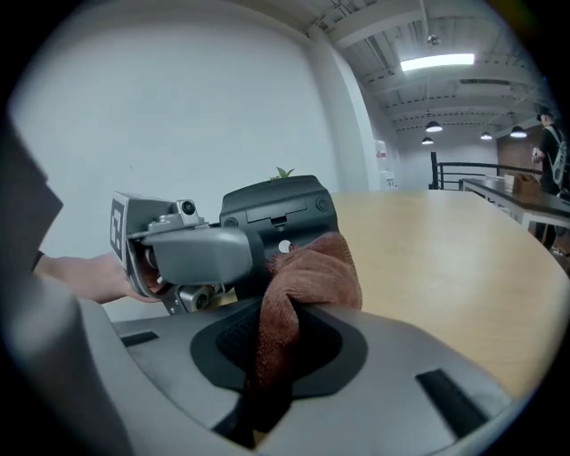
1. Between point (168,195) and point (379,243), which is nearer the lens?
point (379,243)
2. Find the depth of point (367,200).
53.3 cm
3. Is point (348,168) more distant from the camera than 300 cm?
no
